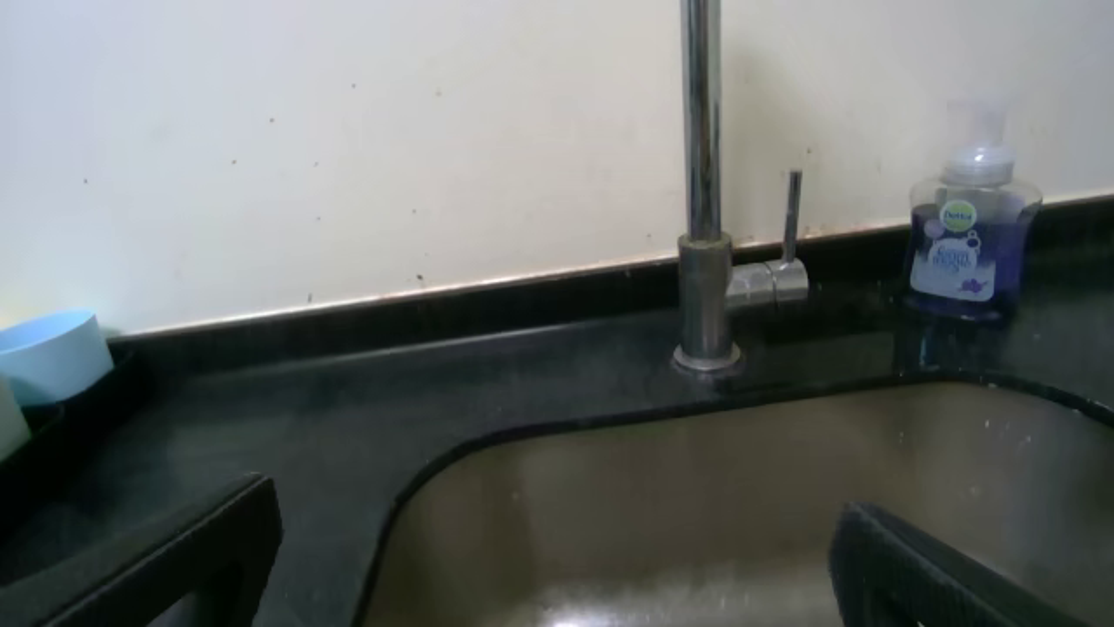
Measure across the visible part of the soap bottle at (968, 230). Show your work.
True size ≈ 15.6 cm
Opposite edges: (948, 316), (997, 109)
Apparent size = √((997 − 948)² + (316 − 109)²) = 213 px
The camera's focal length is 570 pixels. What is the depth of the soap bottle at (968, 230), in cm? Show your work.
Depth = focal length × true size / apparent size = 570 × 15.6 / 213 = 41.7 cm
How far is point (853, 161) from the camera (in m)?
0.476
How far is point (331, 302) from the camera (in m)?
0.506
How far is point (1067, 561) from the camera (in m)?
0.346
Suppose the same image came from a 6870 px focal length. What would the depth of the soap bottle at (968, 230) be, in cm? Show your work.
Depth = focal length × true size / apparent size = 6870 × 15.6 / 213 = 503.2 cm
